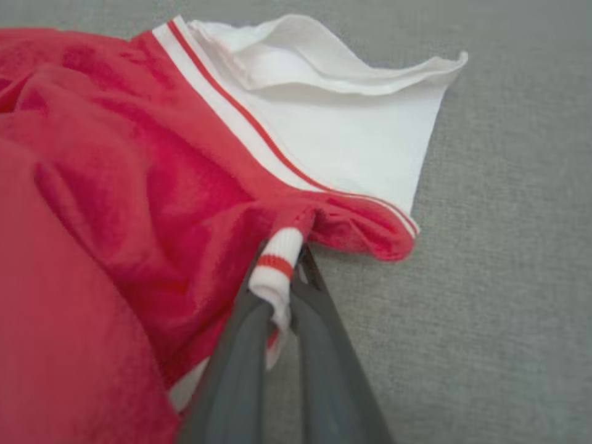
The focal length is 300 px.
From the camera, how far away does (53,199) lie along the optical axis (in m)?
0.100

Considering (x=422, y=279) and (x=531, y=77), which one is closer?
(x=422, y=279)

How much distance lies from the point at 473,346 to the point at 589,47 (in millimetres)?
226

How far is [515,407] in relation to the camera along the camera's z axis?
0.370 ft

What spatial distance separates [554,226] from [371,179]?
84mm

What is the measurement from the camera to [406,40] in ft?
0.620

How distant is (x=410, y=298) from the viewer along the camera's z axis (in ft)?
0.403

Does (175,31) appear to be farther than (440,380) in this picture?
Yes

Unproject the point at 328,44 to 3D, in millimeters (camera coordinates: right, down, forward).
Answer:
(15, -82, 142)

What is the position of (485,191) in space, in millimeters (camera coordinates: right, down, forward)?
(87, -14, 146)

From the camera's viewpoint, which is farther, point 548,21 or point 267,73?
point 548,21

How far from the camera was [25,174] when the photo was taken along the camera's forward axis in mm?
98

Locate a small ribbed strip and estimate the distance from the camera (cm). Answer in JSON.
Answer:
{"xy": [276, 266], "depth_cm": 8.5}

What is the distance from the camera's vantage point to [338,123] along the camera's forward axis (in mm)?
148

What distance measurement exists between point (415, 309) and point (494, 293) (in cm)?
3.4

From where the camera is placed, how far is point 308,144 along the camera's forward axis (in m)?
0.142

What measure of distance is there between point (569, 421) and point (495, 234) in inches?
2.85

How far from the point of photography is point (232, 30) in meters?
0.140
